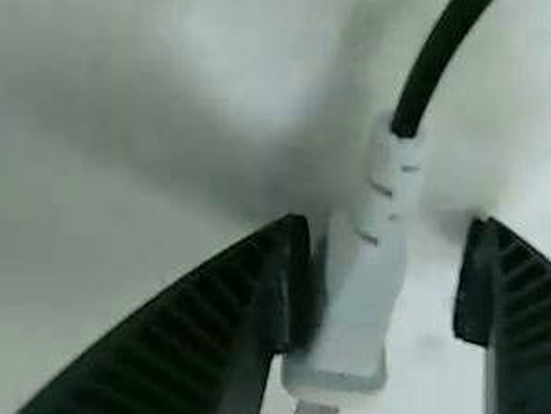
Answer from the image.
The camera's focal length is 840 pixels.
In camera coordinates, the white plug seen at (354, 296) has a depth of 120 millimetres.
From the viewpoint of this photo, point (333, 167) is 121 millimetres away.
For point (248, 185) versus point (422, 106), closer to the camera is point (422, 106).
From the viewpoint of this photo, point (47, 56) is 112 millimetres away.
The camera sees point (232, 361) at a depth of 104 millimetres.
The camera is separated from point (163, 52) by 111 millimetres.
